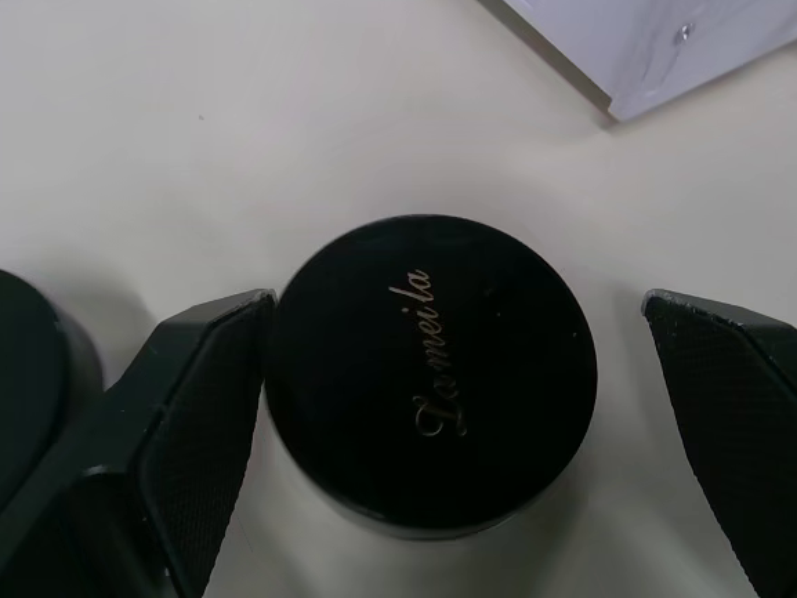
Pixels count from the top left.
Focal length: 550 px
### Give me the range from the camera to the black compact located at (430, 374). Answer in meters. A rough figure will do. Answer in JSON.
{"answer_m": 0.09}

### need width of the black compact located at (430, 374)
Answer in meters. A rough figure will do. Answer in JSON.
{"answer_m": 0.05}

